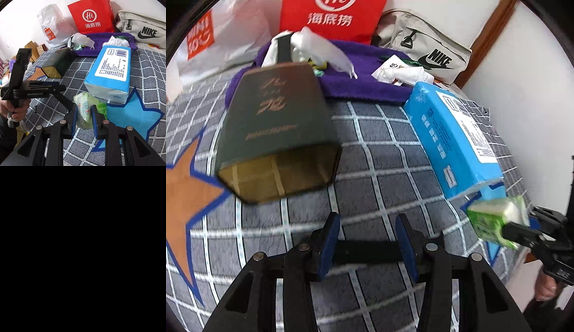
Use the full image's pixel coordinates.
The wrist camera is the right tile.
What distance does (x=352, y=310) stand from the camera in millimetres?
89

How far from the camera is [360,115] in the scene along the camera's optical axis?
186mm

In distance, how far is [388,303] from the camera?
0.10 metres

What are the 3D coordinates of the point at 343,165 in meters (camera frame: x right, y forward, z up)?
(-0.022, 0.147, 0.012)

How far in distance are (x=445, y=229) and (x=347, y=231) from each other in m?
0.10

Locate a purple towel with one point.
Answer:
(367, 79)

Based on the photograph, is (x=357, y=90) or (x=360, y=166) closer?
(x=360, y=166)

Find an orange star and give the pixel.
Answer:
(184, 194)

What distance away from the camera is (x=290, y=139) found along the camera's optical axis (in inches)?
2.84

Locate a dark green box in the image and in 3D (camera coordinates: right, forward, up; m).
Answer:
[278, 128], at (-0.049, 0.073, 0.027)

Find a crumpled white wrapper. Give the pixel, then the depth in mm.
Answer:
(400, 74), 217 mm

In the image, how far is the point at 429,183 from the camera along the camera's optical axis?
0.17 meters

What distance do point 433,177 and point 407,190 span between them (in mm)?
46

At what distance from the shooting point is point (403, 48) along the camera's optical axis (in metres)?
0.30

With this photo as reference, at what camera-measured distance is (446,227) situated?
0.15 metres

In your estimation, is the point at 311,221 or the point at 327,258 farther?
the point at 311,221

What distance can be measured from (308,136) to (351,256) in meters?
0.09

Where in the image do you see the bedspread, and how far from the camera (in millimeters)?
(378,158), 163 millimeters

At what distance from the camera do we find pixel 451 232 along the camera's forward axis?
14.6cm

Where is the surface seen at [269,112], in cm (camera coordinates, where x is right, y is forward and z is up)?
(-5.9, 7.6, 3.9)

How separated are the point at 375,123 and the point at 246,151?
155 millimetres

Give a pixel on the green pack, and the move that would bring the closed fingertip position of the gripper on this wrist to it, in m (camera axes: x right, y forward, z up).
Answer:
(497, 222), offset (0.124, -0.025, -0.008)
